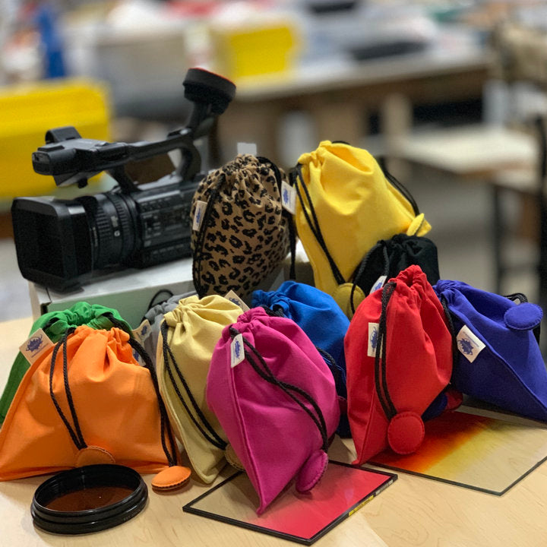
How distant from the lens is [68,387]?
100cm

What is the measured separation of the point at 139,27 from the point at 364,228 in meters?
2.71

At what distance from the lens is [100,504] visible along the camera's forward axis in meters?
0.95

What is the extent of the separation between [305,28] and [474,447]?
3.31 metres

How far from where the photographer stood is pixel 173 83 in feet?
11.7

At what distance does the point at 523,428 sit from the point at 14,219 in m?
0.81

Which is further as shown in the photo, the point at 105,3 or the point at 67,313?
the point at 105,3

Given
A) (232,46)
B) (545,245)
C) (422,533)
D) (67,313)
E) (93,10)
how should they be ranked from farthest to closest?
(93,10), (232,46), (545,245), (67,313), (422,533)

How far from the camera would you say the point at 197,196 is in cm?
120

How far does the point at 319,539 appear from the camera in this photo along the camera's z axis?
88 cm

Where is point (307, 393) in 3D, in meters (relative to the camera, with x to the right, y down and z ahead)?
(0.04, 0.14, 0.96)

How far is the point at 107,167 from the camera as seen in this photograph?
4.35ft

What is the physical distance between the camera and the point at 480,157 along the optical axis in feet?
9.63

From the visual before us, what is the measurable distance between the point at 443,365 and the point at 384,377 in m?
0.09

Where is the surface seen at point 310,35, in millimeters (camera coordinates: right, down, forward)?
(177, -1147, 4020)

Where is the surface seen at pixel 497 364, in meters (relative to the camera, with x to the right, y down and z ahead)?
(0.28, 0.11, 1.03)

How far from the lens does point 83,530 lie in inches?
35.6

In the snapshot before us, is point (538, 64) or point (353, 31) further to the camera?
point (353, 31)

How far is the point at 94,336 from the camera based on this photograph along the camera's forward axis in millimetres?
1031

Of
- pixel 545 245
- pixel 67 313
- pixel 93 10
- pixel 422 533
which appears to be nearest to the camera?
pixel 422 533

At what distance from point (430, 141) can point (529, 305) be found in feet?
7.67

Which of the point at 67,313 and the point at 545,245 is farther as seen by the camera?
the point at 545,245

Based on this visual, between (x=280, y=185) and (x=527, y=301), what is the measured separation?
39cm
